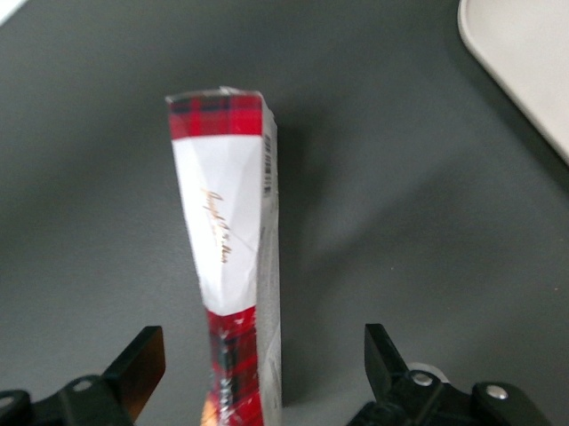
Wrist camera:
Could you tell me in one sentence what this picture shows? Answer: A tall, narrow package with red plaid and white panels is seen between two dark gripper fingers, with part of a pale, round-cornered object in the upper right.
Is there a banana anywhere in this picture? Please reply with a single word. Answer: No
Can you measure pixel <310, 356> to the red cookie box @ <229, 266>? Use a full sentence. Answer: The distance of pixel <310, 356> from the red cookie box @ <229, 266> is about 5.8 inches.
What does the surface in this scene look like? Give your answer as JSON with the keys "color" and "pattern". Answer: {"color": "dark gray", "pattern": "plain"}
Depth reading at the red cookie box @ <229, 266>? Use a full sentence. Answer: The red cookie box @ <229, 266> appears at a camera distance of 5.6 inches.
